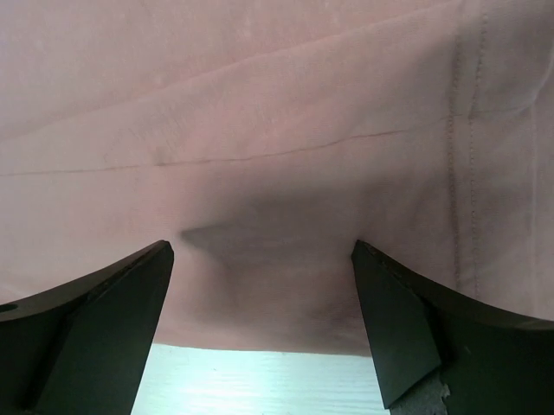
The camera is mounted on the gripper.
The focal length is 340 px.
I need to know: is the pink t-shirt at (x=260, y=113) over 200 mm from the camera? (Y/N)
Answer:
N
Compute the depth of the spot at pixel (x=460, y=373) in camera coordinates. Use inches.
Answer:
~2.6 in
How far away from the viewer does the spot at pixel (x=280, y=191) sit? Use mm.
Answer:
~149 mm
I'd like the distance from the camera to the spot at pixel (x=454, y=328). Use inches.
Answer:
~2.7 in
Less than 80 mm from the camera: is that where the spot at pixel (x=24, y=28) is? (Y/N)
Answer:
N
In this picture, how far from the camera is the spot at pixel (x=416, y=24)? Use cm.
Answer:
~11.0 cm
